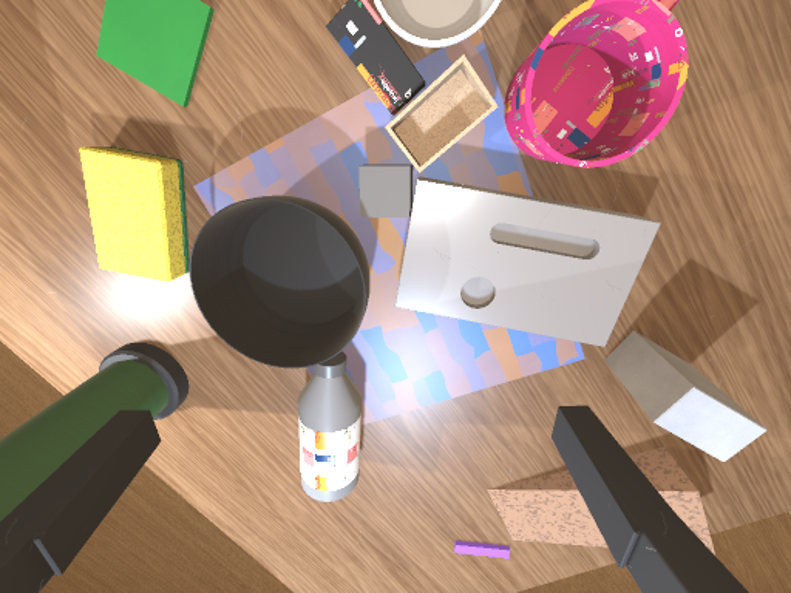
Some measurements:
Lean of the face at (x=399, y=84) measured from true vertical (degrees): 90
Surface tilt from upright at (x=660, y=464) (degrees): 0
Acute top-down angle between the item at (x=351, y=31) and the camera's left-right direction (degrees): 50
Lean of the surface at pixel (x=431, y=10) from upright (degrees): 90
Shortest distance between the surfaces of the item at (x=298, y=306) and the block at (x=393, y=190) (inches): 0.5
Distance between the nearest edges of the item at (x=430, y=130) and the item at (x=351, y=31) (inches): 0.2
